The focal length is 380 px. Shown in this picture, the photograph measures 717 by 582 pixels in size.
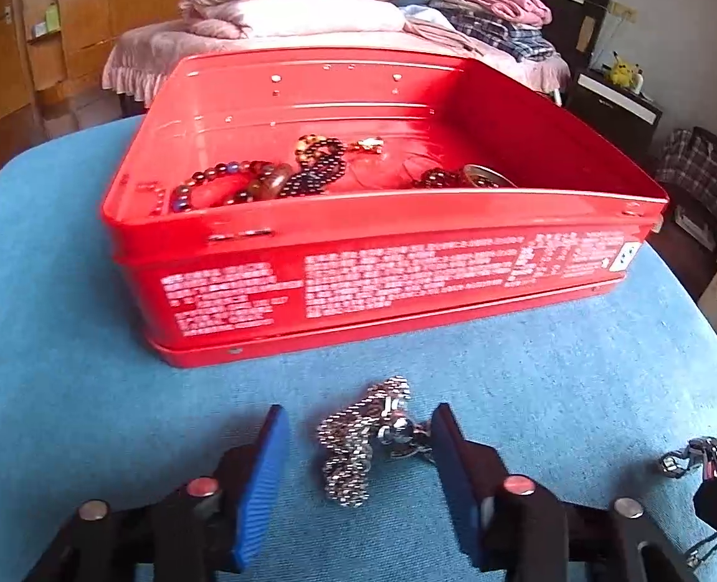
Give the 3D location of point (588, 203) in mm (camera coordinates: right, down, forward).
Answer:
(90, -36, 128)

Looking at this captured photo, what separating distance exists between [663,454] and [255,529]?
0.560ft

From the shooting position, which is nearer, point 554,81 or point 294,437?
point 294,437

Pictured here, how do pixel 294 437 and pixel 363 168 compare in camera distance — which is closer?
pixel 294 437

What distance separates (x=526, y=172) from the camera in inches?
10.26

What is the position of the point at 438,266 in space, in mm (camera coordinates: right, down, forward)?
(28, -9, 131)

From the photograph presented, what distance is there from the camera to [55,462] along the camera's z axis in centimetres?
9.8

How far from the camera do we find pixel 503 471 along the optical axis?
77 millimetres

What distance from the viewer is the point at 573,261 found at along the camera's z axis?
0.508 ft

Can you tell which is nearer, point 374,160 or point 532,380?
point 532,380

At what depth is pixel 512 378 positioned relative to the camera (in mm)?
145

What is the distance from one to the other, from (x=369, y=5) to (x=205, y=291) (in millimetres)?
1295

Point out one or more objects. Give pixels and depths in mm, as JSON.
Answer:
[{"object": "red tin box", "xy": [359, 277], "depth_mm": 125}]

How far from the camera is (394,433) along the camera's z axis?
0.12 metres

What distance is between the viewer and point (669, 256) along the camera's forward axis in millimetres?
1192

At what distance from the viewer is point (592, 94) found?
1532 mm

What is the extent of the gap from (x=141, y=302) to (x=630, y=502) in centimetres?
14.6

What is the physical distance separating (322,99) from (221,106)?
0.08 m
